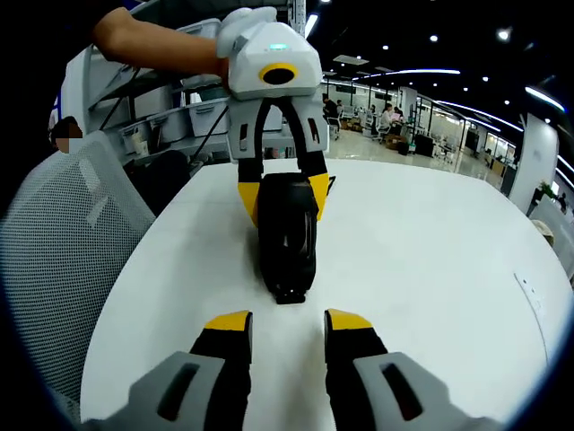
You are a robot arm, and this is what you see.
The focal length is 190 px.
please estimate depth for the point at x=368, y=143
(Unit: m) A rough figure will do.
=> 4.16 meters
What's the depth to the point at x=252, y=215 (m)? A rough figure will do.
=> 0.18 meters
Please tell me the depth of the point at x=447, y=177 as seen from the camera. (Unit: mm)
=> 447 millimeters
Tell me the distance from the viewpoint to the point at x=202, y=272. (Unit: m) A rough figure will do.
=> 0.17 meters
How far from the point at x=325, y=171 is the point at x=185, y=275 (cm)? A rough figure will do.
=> 17 centimeters
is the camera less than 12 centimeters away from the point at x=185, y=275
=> nope
